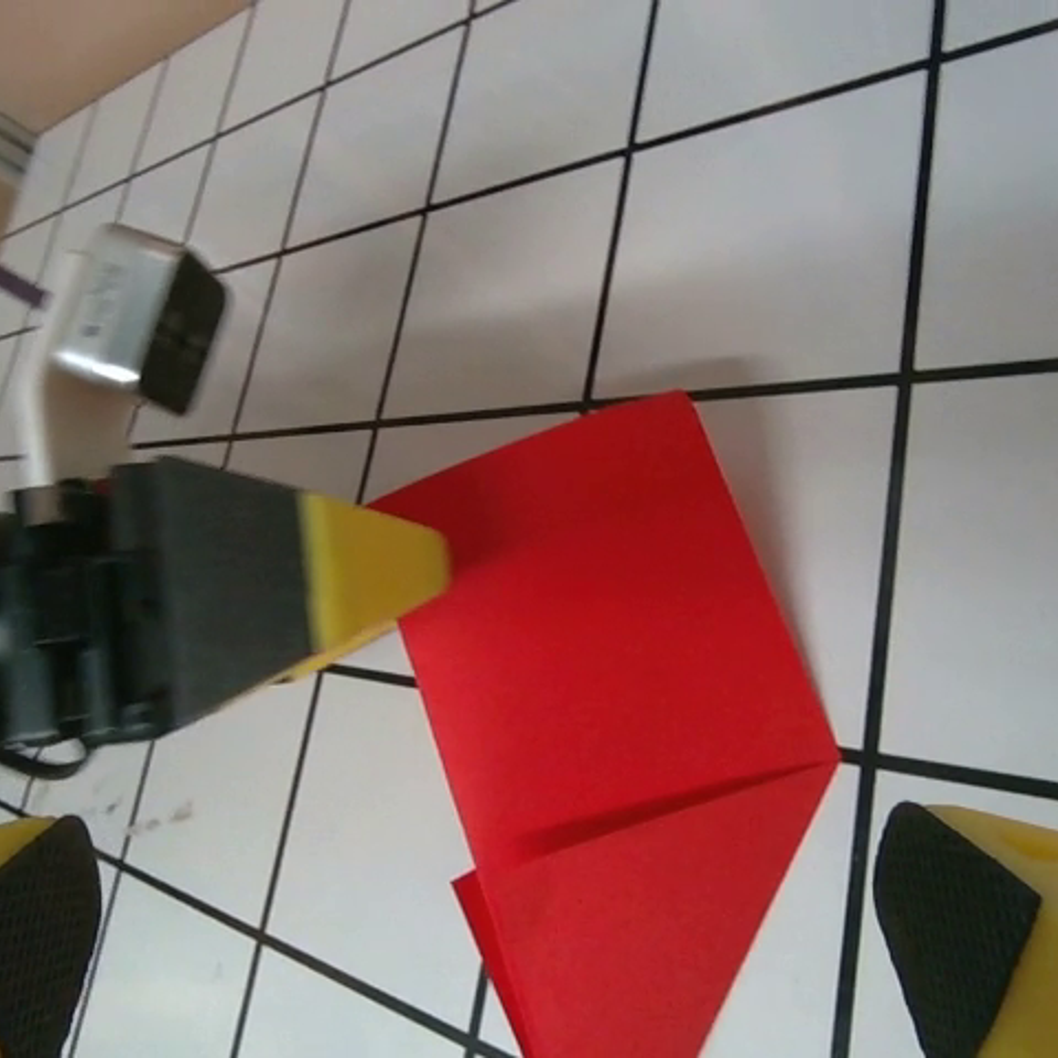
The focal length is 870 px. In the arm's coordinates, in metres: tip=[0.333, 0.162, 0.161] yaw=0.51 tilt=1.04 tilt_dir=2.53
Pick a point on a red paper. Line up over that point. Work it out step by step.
Red paper: at (635, 743)
Where the gripper would land: (871, 895)
Offset right in the picture ≈ -0.047 m
Offset up in the picture ≈ 0.038 m
Picture right, in the arm's axes = (cos(yaw), sin(yaw)) = (cos(0.51), sin(0.51)) = (0.873, 0.488)
Picture up, in the arm's axes = (-sin(yaw), cos(yaw)) = (-0.488, 0.873)
Move = offset right × picture right + offset up × picture up = -0.047 × (0.873, 0.488) + 0.038 × (-0.488, 0.873) = (-0.060, 0.010) m
Target = tip + move = (0.333, 0.162) + (-0.060, 0.010) = (0.273, 0.172) m
Length of the move = √((-0.060)² + 0.010²) = 0.061 m
Lined up before the move (within 0.02 m)? 0.061 ≥ 0.02, so no
